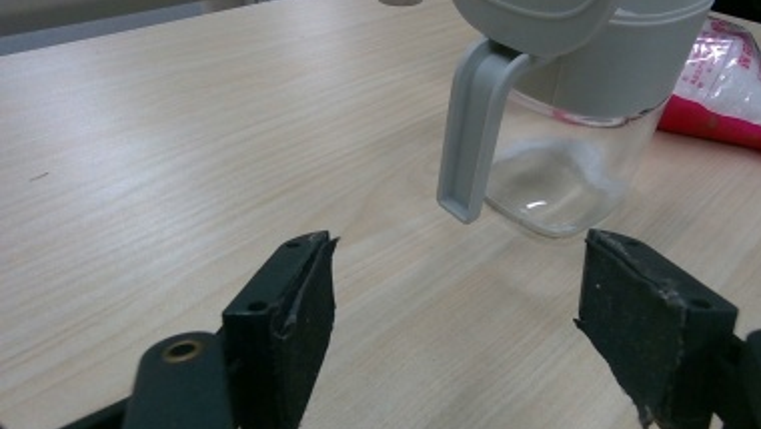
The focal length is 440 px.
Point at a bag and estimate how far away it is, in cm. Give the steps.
Location: (743, 93)
Edges: (742, 144), (760, 50)
Apparent size = √((760 - 742)² + (144 - 50)²) = 96 px
True size ≈ 6.0 cm
Depth = focal length × true size / apparent size = 440 × 6.0 / 96 = 27.5 cm
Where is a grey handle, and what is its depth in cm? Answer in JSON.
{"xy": [465, 139], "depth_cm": 17.0}
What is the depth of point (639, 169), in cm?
26.0
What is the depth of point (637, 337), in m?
0.080
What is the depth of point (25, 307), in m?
0.177
